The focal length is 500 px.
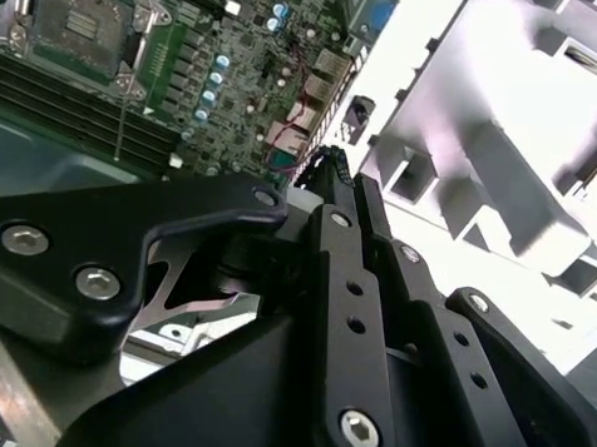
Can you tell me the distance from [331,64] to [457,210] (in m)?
0.151

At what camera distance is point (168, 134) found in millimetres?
359

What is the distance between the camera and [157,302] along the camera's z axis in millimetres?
99

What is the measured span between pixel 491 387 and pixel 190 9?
0.299 meters

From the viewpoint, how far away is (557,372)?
104 millimetres

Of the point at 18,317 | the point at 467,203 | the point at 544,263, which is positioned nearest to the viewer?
the point at 18,317

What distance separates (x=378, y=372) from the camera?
7.8cm

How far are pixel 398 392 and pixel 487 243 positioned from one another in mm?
361

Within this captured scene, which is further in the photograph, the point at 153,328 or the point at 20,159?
the point at 20,159

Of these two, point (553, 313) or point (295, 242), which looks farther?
point (553, 313)

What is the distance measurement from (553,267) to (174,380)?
0.238 m

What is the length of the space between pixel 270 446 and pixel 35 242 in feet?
0.151

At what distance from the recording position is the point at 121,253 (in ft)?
0.266

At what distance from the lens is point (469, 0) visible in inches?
12.45

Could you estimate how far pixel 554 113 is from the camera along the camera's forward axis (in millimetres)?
352

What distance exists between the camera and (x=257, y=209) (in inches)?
4.35

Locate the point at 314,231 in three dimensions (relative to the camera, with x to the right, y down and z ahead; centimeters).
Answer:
(0.4, 0.2, 11.8)

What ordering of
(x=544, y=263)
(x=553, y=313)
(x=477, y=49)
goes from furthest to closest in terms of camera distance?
1. (x=553, y=313)
2. (x=477, y=49)
3. (x=544, y=263)

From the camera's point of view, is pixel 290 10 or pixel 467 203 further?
pixel 467 203

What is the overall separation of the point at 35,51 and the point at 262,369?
0.334 meters

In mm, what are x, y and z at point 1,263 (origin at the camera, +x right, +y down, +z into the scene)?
(-41, 6, 69)

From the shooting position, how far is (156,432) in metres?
0.060

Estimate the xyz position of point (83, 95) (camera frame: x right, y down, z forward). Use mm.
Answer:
(-149, -89, 346)
